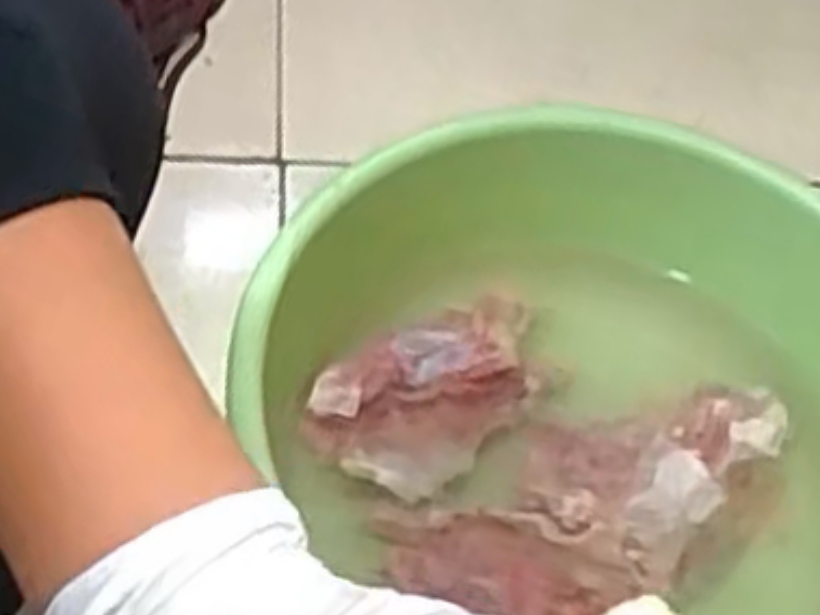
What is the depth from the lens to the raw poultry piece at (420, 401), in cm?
92.4
